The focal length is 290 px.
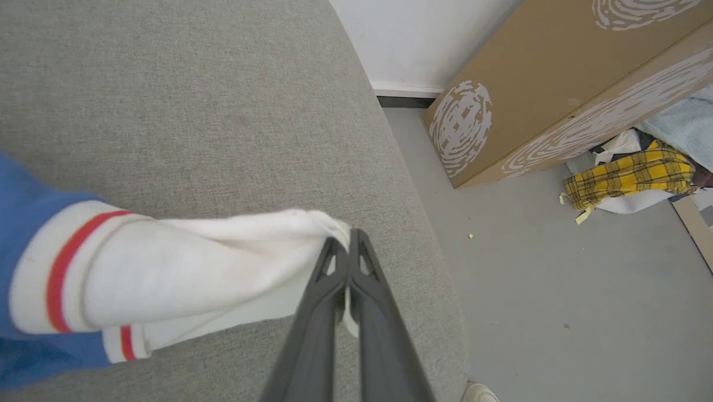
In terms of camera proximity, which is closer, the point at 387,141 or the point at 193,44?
the point at 193,44

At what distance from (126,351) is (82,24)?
0.693ft

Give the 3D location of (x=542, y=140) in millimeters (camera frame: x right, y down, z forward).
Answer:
(349, -114, 549)

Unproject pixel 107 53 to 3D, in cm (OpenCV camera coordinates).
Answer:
(-16.3, -9.7, 17.7)

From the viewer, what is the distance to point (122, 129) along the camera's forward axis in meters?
0.16

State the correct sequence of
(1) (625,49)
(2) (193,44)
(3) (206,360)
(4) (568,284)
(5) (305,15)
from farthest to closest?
(4) (568,284)
(1) (625,49)
(5) (305,15)
(2) (193,44)
(3) (206,360)

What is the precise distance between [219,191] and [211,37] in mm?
136

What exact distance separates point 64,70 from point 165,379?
0.616 feet

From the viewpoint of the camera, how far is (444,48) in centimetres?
64.9

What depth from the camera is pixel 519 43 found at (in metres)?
0.53

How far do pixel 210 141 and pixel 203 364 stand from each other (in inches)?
5.09

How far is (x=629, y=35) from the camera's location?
37.9 cm

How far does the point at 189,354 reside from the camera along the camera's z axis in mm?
144

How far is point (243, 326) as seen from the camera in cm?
16.0

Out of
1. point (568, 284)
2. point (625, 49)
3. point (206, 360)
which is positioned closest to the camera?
point (206, 360)

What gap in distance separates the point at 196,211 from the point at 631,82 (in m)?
0.57

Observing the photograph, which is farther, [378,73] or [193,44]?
[378,73]

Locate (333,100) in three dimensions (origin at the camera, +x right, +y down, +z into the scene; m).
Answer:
(-0.021, -0.090, 0.257)

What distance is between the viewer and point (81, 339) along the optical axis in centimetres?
11.6

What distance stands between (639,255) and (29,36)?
135.2 cm

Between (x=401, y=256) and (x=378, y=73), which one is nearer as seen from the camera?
(x=401, y=256)

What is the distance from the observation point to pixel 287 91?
0.23 m

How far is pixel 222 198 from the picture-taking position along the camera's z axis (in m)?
0.17
